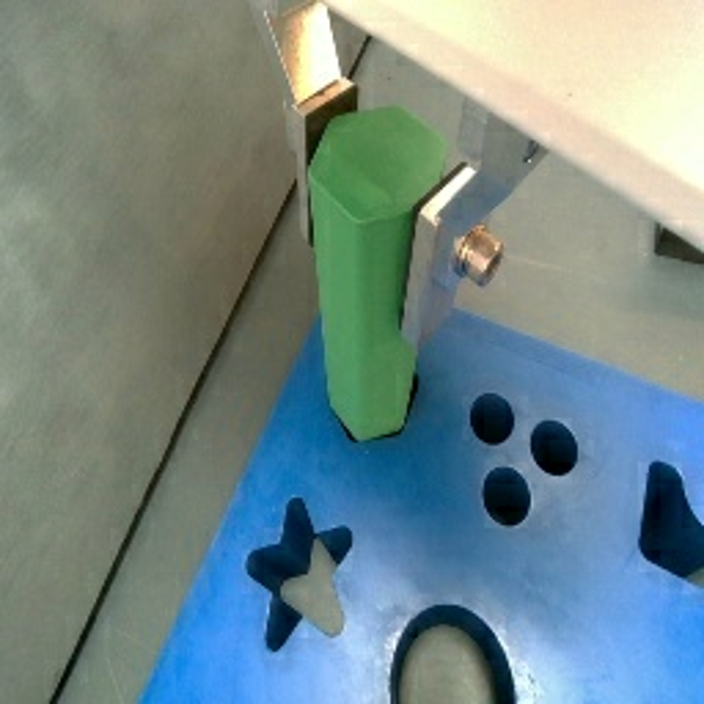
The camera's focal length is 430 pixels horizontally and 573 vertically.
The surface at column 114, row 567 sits 246 mm from the camera.
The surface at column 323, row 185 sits 119 mm from the camera.
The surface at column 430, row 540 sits 170 mm from the camera.
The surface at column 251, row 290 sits 311 mm from the camera.
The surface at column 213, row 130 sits 302 mm from the camera.
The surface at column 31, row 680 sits 215 mm from the camera.
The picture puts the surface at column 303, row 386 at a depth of 210 mm.
